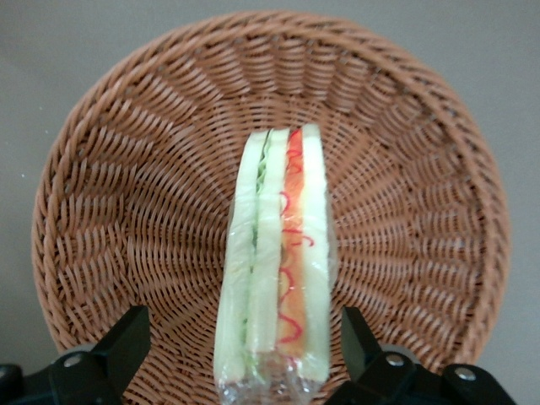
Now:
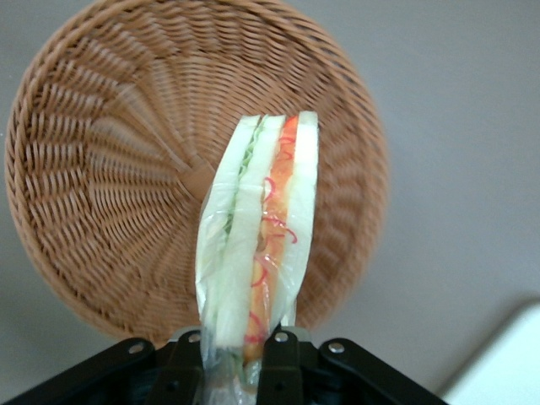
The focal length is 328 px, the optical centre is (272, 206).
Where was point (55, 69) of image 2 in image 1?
[108, 110]
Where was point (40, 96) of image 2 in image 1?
[85, 141]
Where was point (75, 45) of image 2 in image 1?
[136, 83]
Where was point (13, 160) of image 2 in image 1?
[43, 218]
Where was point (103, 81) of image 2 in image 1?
[158, 123]
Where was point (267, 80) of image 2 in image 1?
[354, 132]
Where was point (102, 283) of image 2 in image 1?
hidden
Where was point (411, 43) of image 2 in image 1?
[514, 97]
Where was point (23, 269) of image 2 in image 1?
[34, 337]
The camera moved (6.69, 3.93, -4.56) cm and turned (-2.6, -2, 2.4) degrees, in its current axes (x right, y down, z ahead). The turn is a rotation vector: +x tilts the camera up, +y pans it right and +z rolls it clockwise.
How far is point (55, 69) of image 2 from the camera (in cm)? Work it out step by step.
In image 1: (108, 110)
Lens distortion: small
Without the rotation = (108, 110) rotated by (2.6, 2, -2.4) degrees = (116, 102)
Disparity in x = 116 − 55 = 61 px
Pixels from centre = 116 − 272 = -156 px
Depth = (focal length × move right − pixels from centre × move ahead) / disparity = (328 × 6.69 − (-156) × (-4.56)) / 61 = (2194.32 − 711.36) / 61 = 1482.96 / 61 = 24.3 cm
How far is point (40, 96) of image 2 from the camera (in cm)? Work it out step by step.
In image 1: (85, 141)
Lens distortion: small
Without the rotation = (85, 141) rotated by (2.6, 2, -2.4) degrees = (95, 134)
Disparity in x = 95 − 40 = 55 px
Pixels from centre = 95 − 272 = -177 px
Depth = (focal length × move right − pixels from centre × move ahead) / disparity = (328 × 6.69 − (-177) × (-4.56)) / 55 = (2194.32 − 807.12) / 55 = 1387.2 / 55 = 25.2 cm
